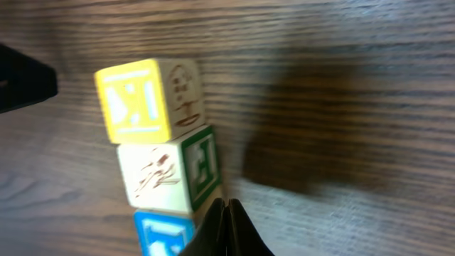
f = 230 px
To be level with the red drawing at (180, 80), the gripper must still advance 0.7 in.
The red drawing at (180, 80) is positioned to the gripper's left.
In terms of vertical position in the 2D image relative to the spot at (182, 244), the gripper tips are further up.
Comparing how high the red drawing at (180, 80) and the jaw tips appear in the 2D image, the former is higher.
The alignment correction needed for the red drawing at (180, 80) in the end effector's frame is 0.7 in to the left and 2.0 in up.
